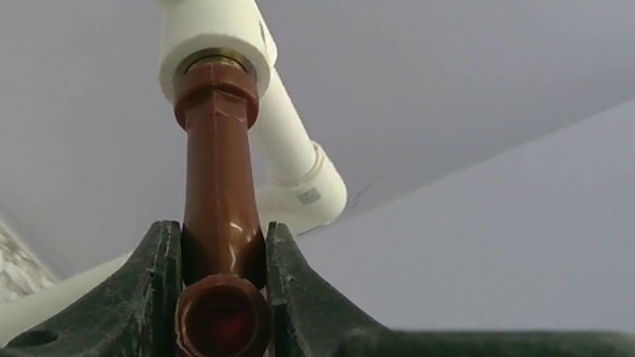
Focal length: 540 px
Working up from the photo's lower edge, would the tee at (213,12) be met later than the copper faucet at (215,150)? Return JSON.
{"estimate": "yes"}
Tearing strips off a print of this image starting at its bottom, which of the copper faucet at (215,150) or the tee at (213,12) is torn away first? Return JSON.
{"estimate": "the copper faucet"}
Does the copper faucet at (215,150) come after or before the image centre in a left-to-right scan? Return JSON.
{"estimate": "before"}
